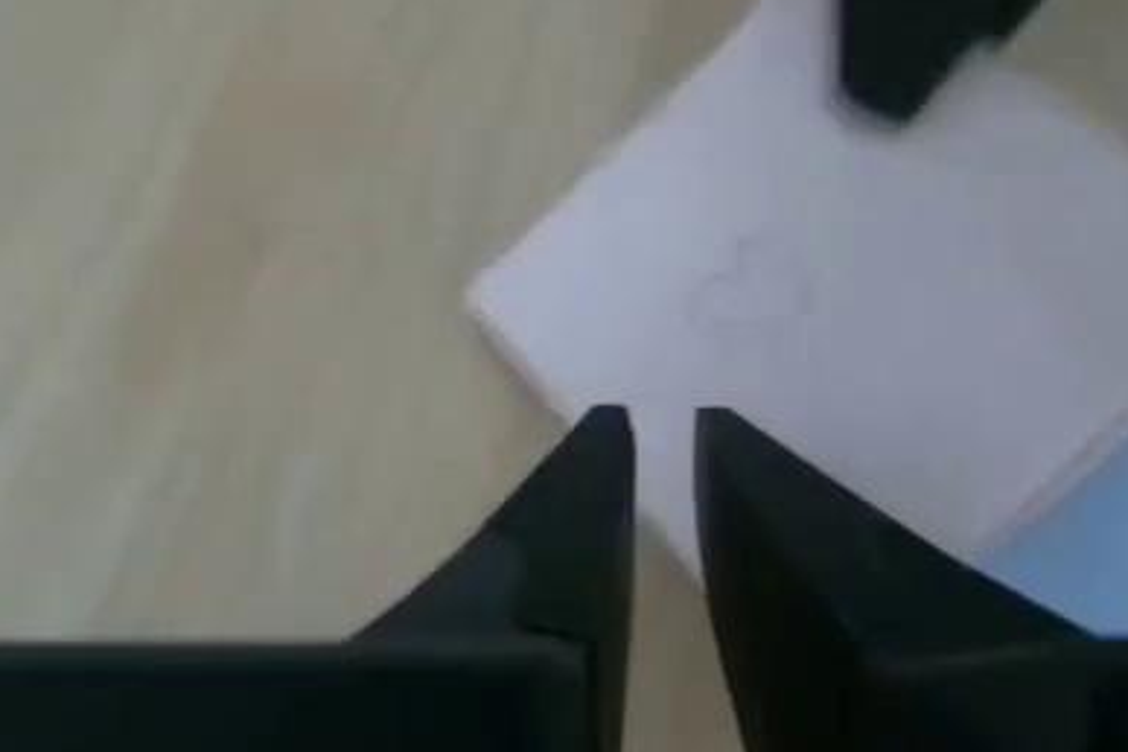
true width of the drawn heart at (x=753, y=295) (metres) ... 0.016
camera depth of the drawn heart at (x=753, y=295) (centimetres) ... 12.8
